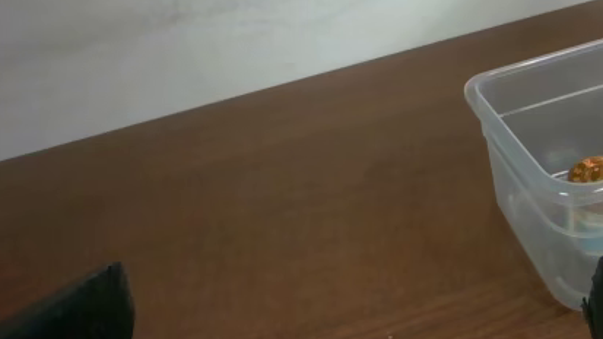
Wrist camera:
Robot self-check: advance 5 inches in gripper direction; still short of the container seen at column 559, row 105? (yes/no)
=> yes
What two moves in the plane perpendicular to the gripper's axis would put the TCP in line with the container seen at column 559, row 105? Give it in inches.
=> right by 5.4; down by 2.6
